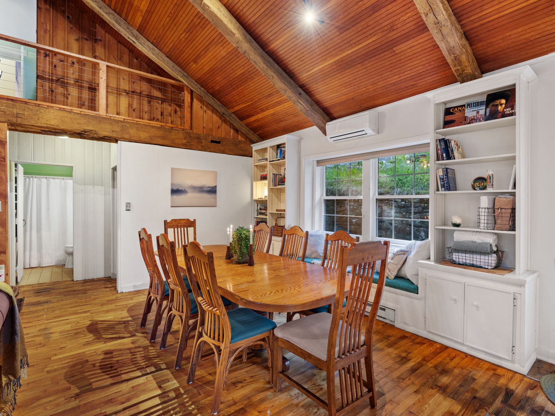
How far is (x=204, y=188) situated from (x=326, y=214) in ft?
6.91

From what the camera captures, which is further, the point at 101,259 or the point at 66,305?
the point at 101,259

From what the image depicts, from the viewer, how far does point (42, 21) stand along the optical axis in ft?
14.8

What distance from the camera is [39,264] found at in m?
6.20

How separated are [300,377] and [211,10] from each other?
12.1ft

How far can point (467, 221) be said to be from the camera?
287 cm

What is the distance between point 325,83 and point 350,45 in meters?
0.68

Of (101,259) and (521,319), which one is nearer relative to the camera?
(521,319)

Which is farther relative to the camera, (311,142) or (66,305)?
(311,142)

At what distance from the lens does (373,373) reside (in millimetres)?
2018

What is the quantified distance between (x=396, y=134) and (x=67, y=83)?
4.75 meters

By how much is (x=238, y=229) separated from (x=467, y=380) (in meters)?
2.14

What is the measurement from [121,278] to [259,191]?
2605 mm

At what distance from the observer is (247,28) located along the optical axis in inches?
141

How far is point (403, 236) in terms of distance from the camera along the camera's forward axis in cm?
374

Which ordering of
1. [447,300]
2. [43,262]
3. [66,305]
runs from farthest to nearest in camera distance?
[43,262] → [66,305] → [447,300]

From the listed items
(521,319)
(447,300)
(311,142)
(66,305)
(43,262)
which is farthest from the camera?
(43,262)

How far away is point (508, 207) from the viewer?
2.43 m

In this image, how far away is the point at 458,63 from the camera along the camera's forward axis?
8.50ft

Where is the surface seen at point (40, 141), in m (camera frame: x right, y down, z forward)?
(-3.73, -1.05, 4.96)

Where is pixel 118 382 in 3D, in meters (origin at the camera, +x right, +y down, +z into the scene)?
(-1.13, 1.24, 2.21)

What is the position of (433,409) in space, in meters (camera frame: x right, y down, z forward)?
(0.97, 1.25, 1.84)

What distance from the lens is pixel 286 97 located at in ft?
13.5
